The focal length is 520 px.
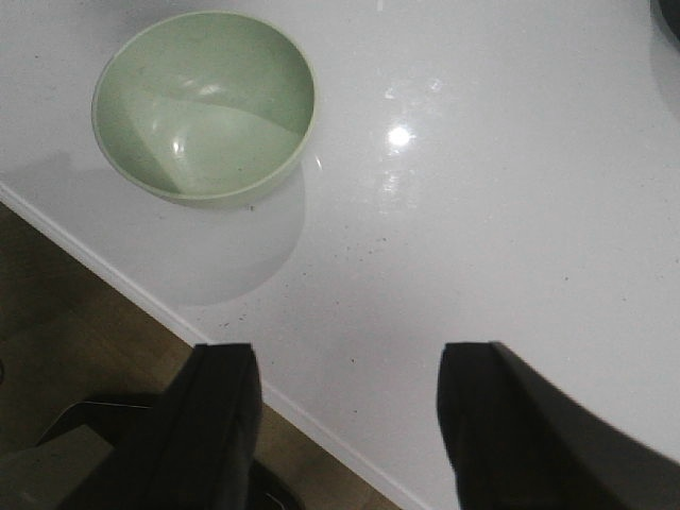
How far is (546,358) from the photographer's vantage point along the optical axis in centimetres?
32.0

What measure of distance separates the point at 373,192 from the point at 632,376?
0.20 metres

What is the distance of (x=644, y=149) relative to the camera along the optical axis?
1.221ft

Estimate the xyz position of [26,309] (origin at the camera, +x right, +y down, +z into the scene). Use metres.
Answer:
(-0.600, 0.130, 1.021)

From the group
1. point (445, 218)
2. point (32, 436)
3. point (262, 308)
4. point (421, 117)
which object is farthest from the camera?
point (32, 436)

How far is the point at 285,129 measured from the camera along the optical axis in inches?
14.20

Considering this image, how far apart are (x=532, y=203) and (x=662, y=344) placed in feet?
0.38

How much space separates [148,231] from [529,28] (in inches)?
12.73

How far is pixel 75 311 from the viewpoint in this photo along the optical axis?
102.0 cm

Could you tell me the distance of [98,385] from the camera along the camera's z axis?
972 mm

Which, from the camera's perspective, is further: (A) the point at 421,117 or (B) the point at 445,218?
(A) the point at 421,117

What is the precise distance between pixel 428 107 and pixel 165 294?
0.23 meters

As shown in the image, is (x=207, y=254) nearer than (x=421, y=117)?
Yes

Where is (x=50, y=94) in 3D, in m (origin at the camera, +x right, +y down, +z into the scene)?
(-0.207, -0.108, 0.383)

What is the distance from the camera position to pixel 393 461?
0.980 feet

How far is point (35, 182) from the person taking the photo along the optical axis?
14.10 inches

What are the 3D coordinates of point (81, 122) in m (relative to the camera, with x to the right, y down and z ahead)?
(-0.181, -0.085, 0.374)

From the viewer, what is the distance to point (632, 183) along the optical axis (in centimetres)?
36.2

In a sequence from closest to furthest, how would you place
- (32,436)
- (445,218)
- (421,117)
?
(445,218), (421,117), (32,436)

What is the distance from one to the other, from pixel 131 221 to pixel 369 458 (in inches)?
8.34

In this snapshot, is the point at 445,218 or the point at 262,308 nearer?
the point at 262,308

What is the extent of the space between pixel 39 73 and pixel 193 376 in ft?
1.25

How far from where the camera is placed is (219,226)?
0.35m
